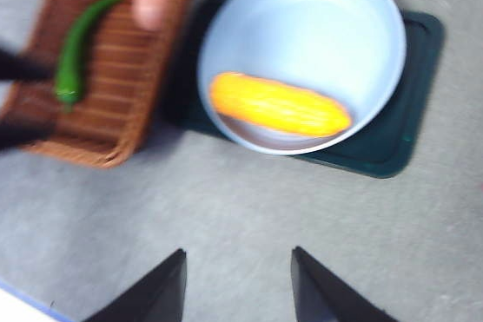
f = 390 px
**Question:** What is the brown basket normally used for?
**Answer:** Holding or carrying items

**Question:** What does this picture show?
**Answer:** A robot's or hand-held gripper's view of a grey surface with a yellow corn cob in a pale round bowl on a dark tray, beside a brown basket and a green pepper.

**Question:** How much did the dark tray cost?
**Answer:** The photo doesn't show what the tray cost, so I can't tell.

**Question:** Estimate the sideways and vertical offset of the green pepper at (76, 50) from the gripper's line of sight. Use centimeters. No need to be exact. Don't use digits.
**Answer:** Left nineteen centimetres; up three centimetres.

